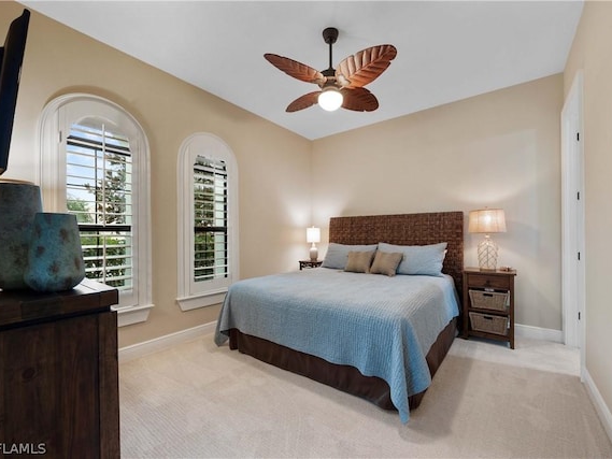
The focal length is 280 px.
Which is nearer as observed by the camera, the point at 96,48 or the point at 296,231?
the point at 96,48

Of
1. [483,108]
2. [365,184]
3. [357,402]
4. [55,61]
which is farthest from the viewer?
[365,184]

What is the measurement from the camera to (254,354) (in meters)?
2.69

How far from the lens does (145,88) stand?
294 centimetres

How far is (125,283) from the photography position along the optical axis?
2768mm

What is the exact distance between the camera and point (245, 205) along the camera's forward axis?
3957mm

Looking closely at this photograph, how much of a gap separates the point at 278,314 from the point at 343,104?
1989 millimetres

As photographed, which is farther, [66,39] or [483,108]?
[483,108]

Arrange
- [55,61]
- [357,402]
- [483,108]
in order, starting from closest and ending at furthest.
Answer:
[357,402]
[55,61]
[483,108]

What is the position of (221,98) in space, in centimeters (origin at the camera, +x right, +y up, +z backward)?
(-108, 168, -362)

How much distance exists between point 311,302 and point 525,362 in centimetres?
206

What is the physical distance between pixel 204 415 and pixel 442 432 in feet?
4.98

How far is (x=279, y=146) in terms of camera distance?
450 cm

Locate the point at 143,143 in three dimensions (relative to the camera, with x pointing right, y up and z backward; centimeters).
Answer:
(-163, 87, -287)

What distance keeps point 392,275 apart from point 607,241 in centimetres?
185

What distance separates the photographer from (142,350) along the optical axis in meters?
2.81

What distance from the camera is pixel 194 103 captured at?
11.0 feet

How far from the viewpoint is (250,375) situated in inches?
94.0

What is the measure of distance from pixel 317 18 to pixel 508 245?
123 inches

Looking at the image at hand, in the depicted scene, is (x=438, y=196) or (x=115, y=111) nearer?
(x=115, y=111)

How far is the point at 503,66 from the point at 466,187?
135 cm

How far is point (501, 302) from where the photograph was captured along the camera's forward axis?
2.83 m

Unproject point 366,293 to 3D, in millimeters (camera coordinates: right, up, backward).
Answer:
(514, -546, -2354)
